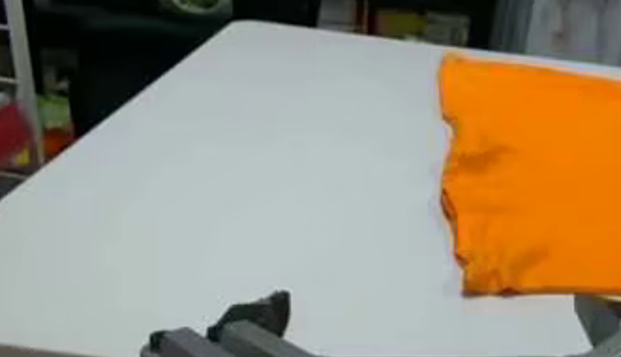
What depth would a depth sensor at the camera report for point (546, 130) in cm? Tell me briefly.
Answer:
53.7 cm, roughly.
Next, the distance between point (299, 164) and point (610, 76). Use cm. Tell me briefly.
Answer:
Just about 46.6 cm.
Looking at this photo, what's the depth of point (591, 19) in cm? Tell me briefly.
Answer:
169.0 cm or so.
